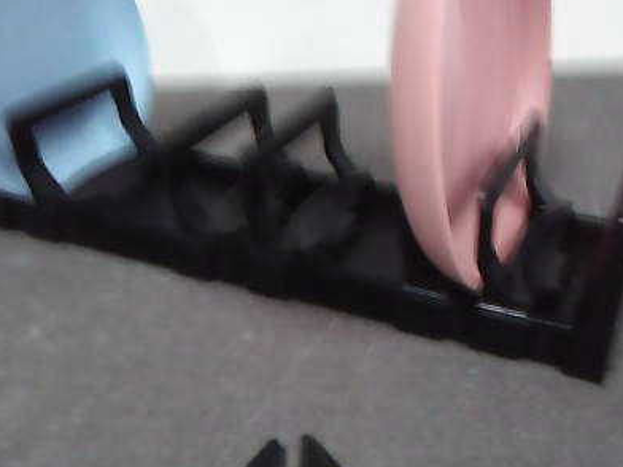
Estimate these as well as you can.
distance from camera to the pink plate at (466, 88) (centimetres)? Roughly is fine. 38
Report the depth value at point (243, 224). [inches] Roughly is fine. 15
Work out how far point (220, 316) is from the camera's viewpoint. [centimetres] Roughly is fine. 36
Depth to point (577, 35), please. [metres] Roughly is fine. 0.70
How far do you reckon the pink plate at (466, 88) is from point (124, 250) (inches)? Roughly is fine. 8
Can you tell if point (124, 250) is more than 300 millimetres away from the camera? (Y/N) Y.
